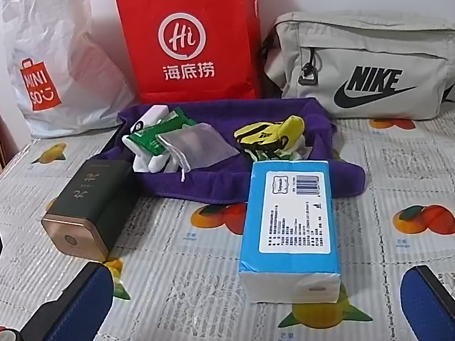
Is the blue tissue pack at pixel x=289, y=248 too wide to fit between the fingers when they open to 13cm? True or false? Answer: False.
The blue tissue pack at pixel x=289, y=248 won't move. To reach it, does the purple cloth at pixel x=223, y=182 go up or down in the image? Answer: Down.
